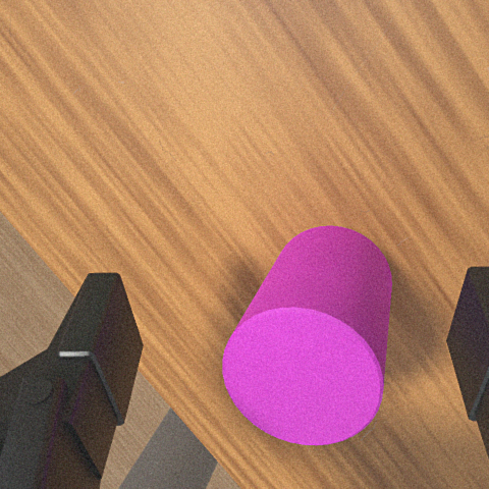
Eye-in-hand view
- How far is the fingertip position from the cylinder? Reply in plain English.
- The cylinder is 14mm away.
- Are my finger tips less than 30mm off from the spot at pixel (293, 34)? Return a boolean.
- False
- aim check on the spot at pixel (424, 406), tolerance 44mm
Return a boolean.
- False
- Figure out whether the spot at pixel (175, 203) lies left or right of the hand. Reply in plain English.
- left
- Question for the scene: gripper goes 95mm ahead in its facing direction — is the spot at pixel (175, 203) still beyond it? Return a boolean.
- False
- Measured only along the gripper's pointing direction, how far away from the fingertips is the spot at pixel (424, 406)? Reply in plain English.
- Approximately 9mm.
